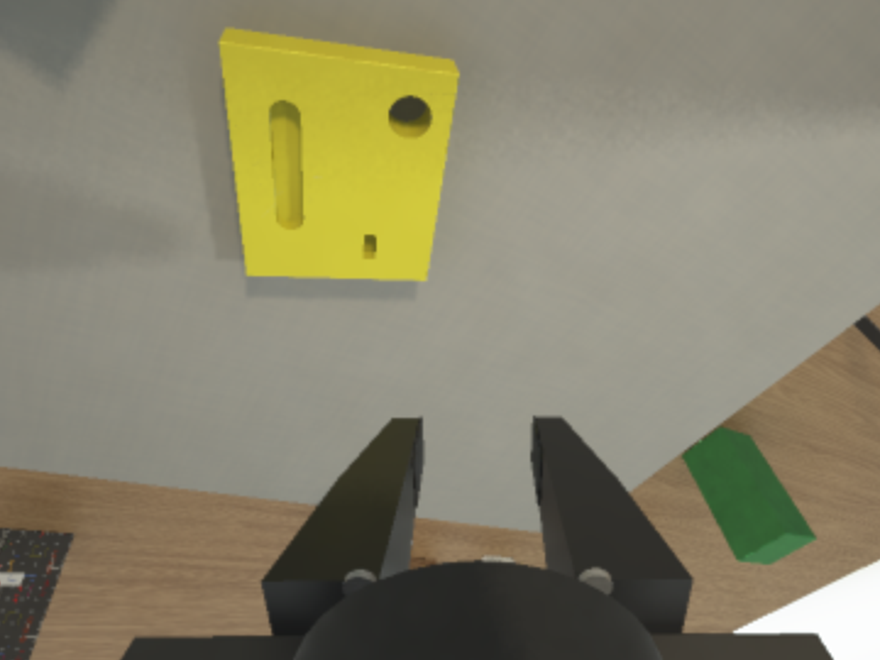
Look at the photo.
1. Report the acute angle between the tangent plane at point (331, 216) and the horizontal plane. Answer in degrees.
0°
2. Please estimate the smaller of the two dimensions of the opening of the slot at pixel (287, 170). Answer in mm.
10 mm
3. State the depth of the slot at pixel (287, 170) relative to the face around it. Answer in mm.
6 mm
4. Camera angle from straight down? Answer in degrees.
45°
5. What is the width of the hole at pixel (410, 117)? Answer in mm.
15 mm
